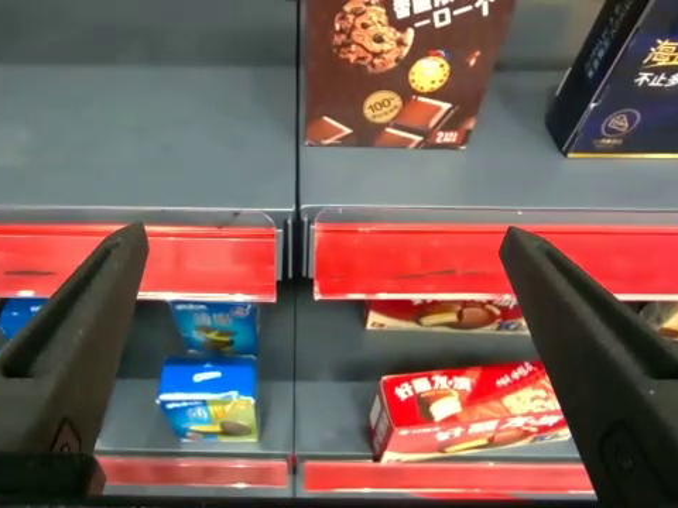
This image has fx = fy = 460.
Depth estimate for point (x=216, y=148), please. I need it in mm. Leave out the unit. 260
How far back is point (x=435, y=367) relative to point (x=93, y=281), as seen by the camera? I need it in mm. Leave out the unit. 558
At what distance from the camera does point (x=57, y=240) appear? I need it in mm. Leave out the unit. 220
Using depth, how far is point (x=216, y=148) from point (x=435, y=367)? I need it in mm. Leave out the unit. 491
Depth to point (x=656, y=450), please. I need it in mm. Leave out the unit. 75
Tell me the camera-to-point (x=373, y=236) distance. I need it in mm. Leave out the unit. 237
